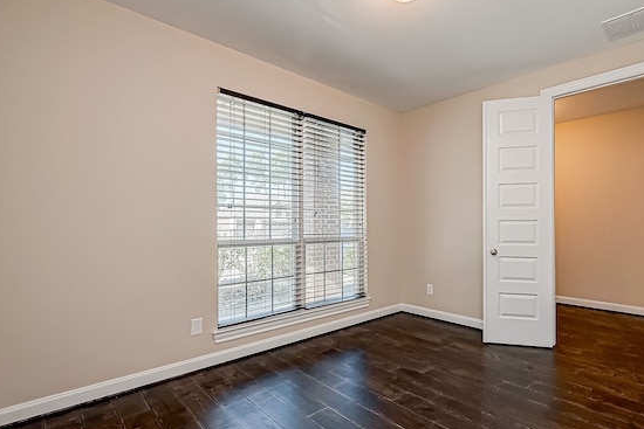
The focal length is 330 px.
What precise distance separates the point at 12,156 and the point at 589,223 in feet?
19.8

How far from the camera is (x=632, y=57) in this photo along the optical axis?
8.73 ft

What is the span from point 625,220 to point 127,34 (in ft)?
18.8

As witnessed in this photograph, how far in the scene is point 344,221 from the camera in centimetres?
373

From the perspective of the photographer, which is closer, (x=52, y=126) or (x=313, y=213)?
(x=52, y=126)

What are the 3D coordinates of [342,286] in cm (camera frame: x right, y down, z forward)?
(24, 82, 371)

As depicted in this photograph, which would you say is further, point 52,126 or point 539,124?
point 539,124

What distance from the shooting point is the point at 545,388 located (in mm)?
2216

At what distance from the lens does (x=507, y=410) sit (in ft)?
6.40

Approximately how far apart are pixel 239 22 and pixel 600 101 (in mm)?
4061

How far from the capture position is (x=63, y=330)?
6.80 ft

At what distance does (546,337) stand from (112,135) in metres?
3.90

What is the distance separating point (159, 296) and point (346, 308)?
194 centimetres

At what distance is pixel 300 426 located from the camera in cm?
185

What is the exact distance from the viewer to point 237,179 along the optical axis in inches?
112

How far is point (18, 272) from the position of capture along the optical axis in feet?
6.40

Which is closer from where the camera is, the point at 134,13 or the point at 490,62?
the point at 134,13

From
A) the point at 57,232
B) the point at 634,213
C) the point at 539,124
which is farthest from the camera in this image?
the point at 634,213

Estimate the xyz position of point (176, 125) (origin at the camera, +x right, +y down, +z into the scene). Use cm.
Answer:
(-109, -66, 255)

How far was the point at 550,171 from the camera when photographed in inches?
118

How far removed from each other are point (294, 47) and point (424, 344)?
290 cm

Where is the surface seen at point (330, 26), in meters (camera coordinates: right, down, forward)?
(0.07, -1.38, 2.49)

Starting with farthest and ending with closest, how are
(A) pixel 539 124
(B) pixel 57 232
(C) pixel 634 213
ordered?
1. (C) pixel 634 213
2. (A) pixel 539 124
3. (B) pixel 57 232
